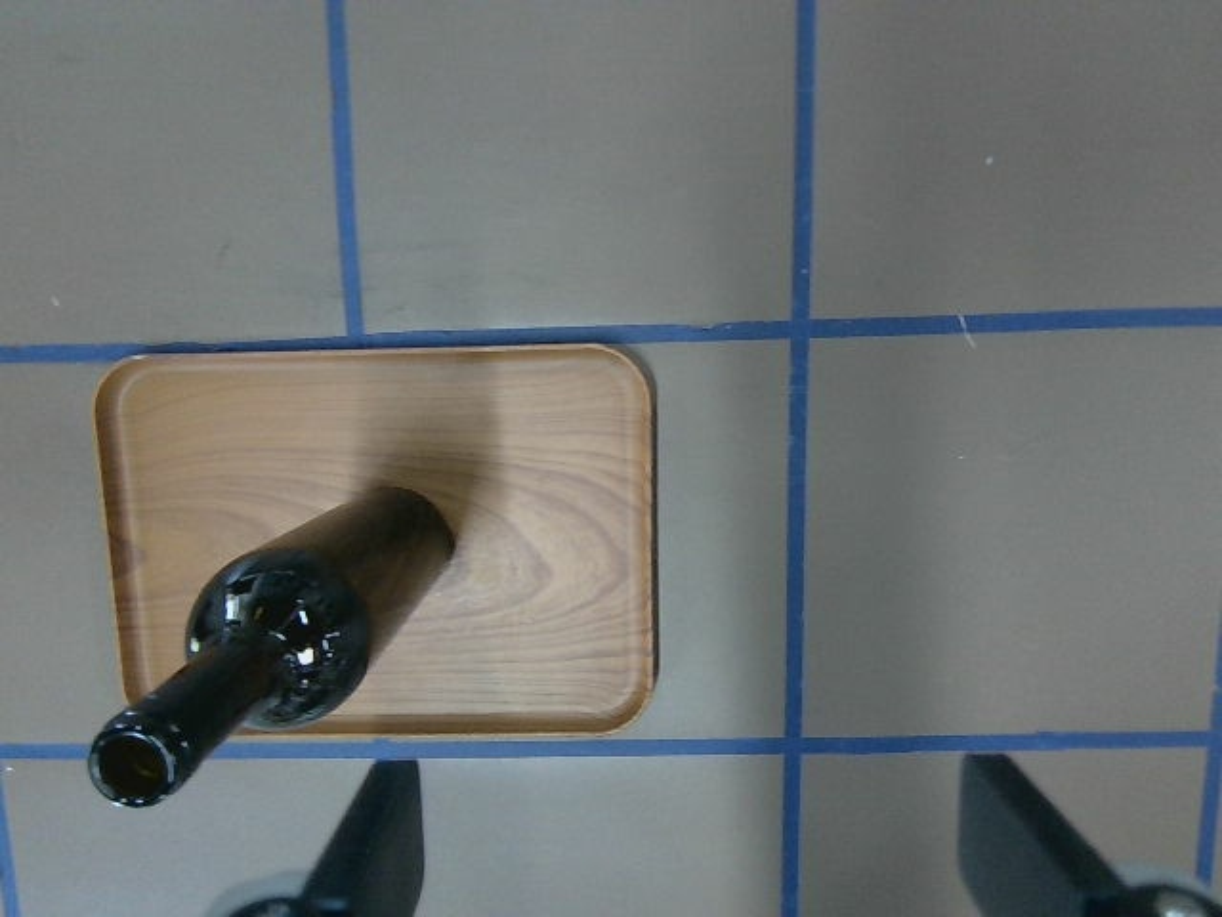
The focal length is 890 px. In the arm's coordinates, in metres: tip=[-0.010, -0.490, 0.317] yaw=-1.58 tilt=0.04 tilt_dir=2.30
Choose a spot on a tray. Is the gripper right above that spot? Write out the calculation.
Tray: at (527, 440)
Spot straight below the gripper: (659, 480)
Error right in the picture ≈ -0.073 m
Error up in the picture ≈ 0.024 m
Picture right, in the arm's axes = (cos(yaw), sin(yaw)) = (cos(-1.58), sin(-1.58)) = (-0.009, -1.000)
Picture up, in the arm's axes = (-sin(yaw), cos(yaw)) = (1.000, -0.009)
Move = error right × picture right + error up × picture up = -0.073 × (-0.009, -1.000) + 0.024 × (1.000, -0.009) = (0.025, 0.073) m
Target = tip + move = (-0.010, -0.490) + (0.025, 0.073) = (0.015, -0.417) m
Length of the move = √(0.025² + 0.073²) = 0.077 m
Lined up (within 0.02 m)? 0.077 ≥ 0.02, so no
